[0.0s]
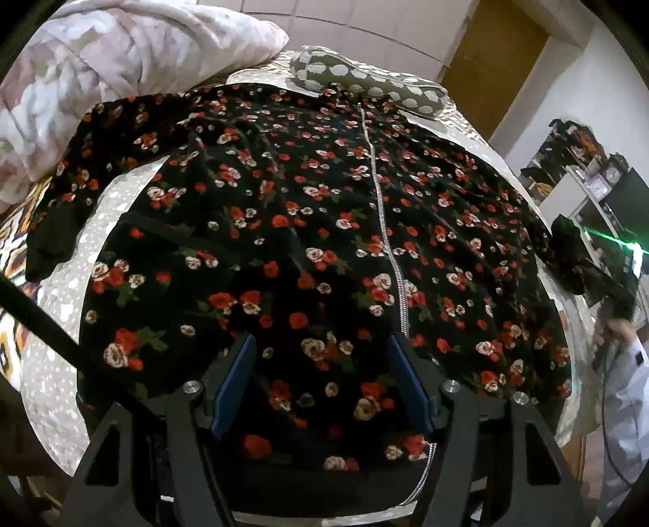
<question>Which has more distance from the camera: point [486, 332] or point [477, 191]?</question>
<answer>Point [477, 191]</answer>
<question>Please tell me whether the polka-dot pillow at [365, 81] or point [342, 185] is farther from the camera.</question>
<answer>The polka-dot pillow at [365, 81]</answer>
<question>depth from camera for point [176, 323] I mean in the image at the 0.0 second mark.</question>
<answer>12.5 centimetres</answer>
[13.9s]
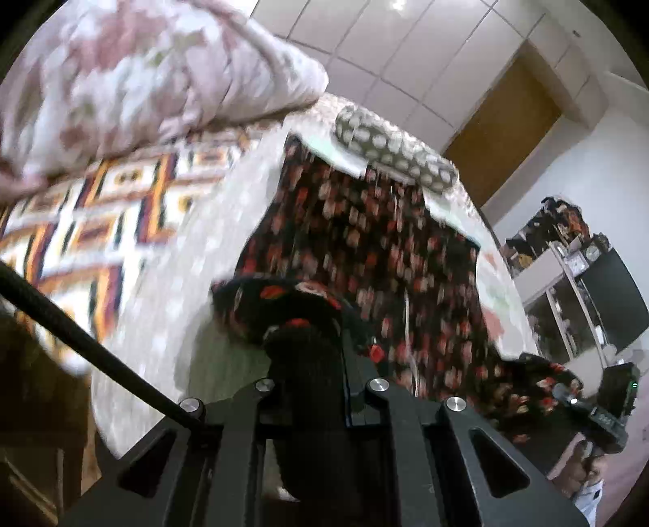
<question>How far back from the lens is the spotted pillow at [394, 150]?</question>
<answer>61.6 centimetres</answer>
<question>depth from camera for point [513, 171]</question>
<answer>235.1 centimetres</answer>
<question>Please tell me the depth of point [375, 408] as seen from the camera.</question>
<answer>7.7 centimetres</answer>
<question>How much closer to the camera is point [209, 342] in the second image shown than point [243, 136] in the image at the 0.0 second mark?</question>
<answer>5.6 centimetres</answer>
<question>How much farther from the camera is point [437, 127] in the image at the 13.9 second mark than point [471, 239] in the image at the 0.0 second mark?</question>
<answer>156.1 centimetres</answer>
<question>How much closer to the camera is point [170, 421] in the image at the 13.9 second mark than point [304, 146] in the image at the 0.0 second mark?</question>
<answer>23.0 centimetres</answer>
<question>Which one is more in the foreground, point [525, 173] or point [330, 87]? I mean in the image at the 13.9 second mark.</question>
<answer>Point [330, 87]</answer>
